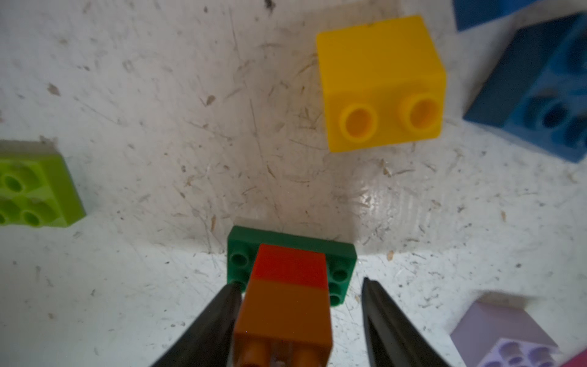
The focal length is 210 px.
**Question:** Compute the depth of point (383,144) in camera coordinates. In cm, please.
**Answer:** ~6.3cm.

**Question:** How far does point (230,239) sit from point (193,230) in cm?
**Answer:** ~2.8cm.

**Question:** Is point (193,230) less than 5cm out from the lens? Return a boolean.
**Answer:** False

**Question:** Point (474,94) or point (475,355): which one is nearer the camera?
**Answer:** Point (474,94).

**Question:** Point (475,355) is how far from point (385,188) in cm?
**Answer:** ~10.6cm.

**Question:** Looking at this photo, what's the depth of point (385,188) in cm?
**Answer:** ~9.9cm.

**Question:** Estimate the camera's range to point (230,239). In cm, please.
**Answer:** ~9.5cm.

**Question:** Work out how far point (352,155) is from the camera's viewpoint. In cm, please.
**Answer:** ~9.4cm.

